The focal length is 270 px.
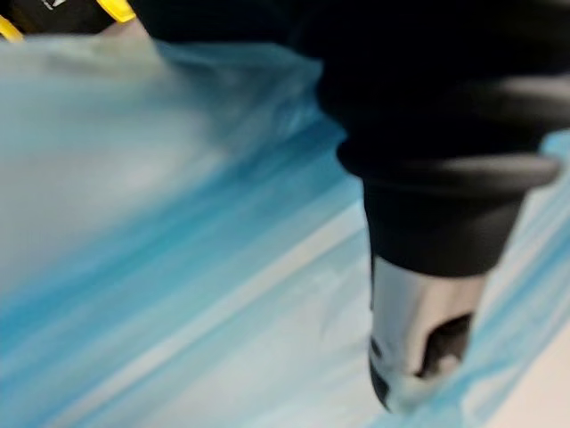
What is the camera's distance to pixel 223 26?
0.324 ft

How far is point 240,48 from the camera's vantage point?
0.364ft

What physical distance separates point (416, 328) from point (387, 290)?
1.3cm

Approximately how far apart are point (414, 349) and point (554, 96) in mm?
58

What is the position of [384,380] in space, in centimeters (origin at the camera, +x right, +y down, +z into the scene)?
(2.8, 4.8, 8.1)

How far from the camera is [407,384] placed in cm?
7.5

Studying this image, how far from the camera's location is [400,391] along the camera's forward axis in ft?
0.258

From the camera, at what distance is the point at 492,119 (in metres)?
0.042

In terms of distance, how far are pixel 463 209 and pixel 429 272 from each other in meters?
0.014

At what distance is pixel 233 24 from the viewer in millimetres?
94

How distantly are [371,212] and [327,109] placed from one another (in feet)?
0.073

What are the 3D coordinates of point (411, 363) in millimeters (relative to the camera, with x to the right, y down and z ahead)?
(31, 37, 69)

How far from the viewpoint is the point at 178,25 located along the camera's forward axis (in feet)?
0.343

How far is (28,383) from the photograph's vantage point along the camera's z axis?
168 millimetres

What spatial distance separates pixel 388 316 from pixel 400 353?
0.013 meters

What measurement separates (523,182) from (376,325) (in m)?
0.047

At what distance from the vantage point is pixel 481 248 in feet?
0.162

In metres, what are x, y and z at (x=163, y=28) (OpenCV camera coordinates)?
(-0.046, -0.068, 0.096)
